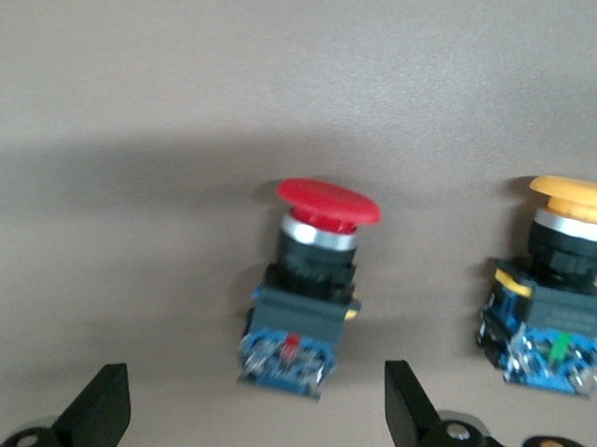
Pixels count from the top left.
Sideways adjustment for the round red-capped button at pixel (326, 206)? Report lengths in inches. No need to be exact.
That's 1in right.
